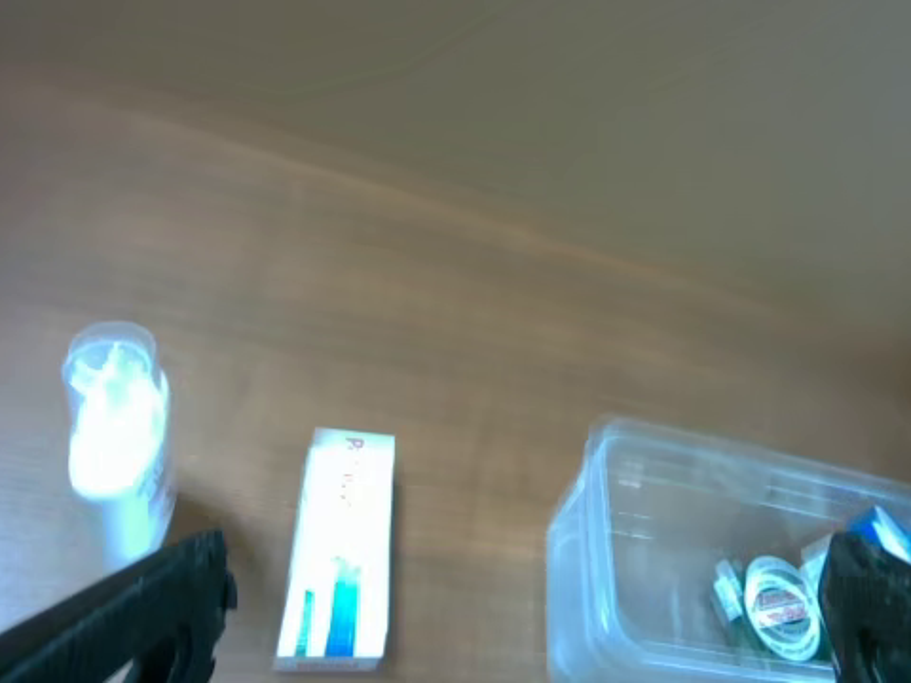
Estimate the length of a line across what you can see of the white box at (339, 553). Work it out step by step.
Actual size ≈ 5.1 cm
Opposite edges: (293, 546), (390, 561)
Apparent size = √((390 − 293)² + (561 − 546)²) = 98 px
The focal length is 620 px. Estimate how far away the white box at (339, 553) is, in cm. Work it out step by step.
Distance = focal length × actual size ÷ apparent size = 620 × 5.1 ÷ 98 = 32.3 cm
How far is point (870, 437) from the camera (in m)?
0.619
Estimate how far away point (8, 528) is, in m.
0.304
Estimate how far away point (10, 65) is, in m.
0.530
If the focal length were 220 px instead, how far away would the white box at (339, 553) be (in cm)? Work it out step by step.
Distance = focal length × actual size ÷ apparent size = 220 × 5.1 ÷ 98 = 11.4 cm
